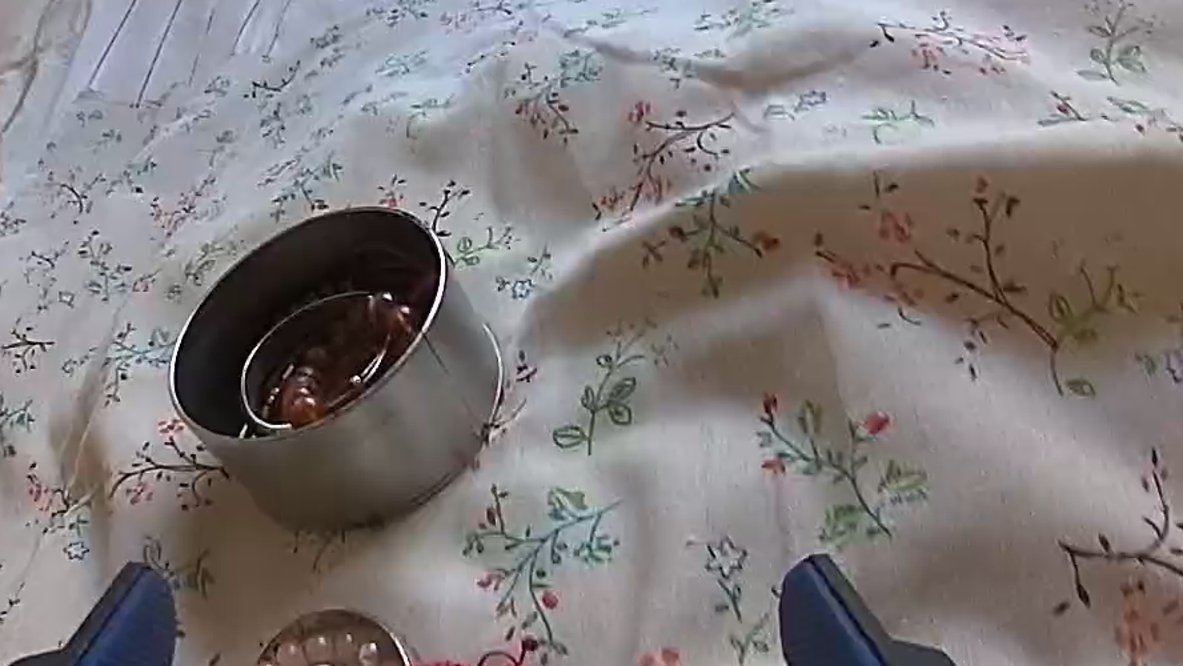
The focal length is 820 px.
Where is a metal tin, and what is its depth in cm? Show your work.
Position in the image: (388, 449)
Edge pixels: (224, 465), (458, 280)
Size in the image = sqrt((458 - 224)^2 + (465 - 280)^2) = 298 px
Actual size ≈ 8.7 cm
Distance from the camera = focal length * actual size / size in the image = 820 * 8.7 / 298 = 23.9 cm
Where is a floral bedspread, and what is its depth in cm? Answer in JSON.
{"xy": [973, 160], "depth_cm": 17.2}
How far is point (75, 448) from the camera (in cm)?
36.1
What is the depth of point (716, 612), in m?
0.170
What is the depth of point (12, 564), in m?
0.328
